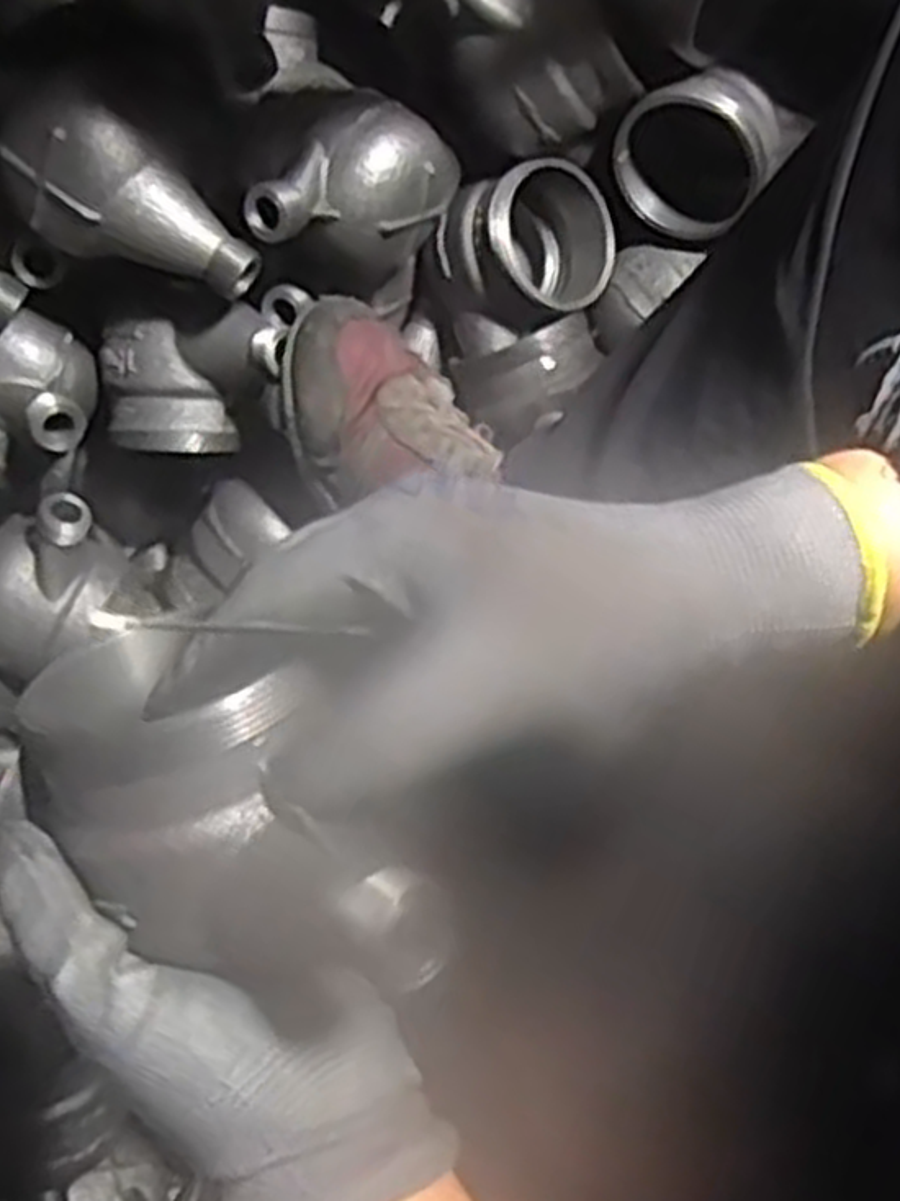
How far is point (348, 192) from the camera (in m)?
0.56
